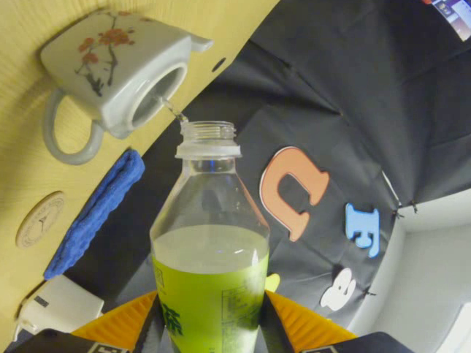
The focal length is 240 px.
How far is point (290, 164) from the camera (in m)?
0.885
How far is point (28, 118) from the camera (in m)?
0.133
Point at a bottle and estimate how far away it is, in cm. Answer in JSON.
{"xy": [209, 232], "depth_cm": 9.9}
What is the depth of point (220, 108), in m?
0.770
